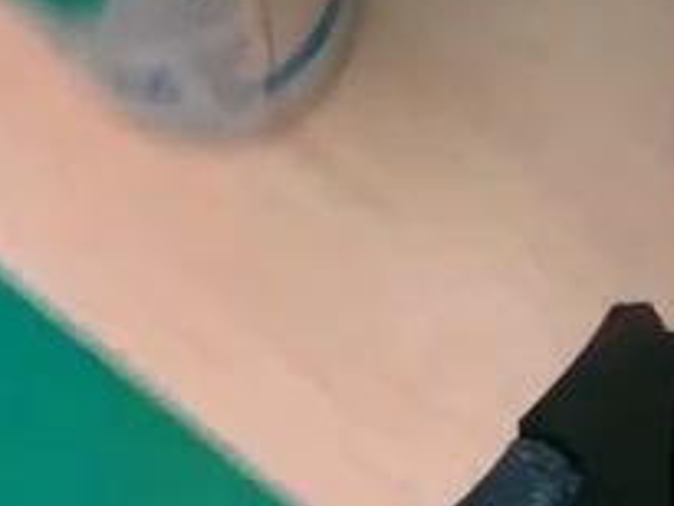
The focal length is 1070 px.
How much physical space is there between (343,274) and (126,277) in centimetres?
3.9

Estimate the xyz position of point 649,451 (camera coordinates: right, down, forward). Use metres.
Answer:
(0.022, 0.014, 0.072)

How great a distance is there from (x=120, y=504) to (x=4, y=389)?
2.10 inches

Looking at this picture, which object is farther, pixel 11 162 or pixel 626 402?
pixel 11 162

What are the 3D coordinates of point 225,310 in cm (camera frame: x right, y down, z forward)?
(-1.8, 1.0, 19.6)

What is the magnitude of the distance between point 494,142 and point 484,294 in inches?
1.12

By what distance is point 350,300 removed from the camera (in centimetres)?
19.1

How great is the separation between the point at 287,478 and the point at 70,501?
0.18 metres

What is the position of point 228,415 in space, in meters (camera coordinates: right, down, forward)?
(-0.017, 0.027, 0.190)

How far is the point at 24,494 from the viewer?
0.35 m

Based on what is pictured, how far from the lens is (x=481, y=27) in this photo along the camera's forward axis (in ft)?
0.66

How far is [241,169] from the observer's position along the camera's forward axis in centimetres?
20.3

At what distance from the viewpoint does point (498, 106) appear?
19.5 centimetres

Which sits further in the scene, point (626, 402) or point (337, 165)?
point (337, 165)

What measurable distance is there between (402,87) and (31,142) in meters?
0.07

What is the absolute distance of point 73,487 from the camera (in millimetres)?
344

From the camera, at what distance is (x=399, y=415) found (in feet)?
0.60

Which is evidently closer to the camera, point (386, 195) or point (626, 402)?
point (626, 402)

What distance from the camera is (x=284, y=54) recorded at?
184mm

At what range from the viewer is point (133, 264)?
20.2 cm

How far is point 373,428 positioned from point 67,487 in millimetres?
186
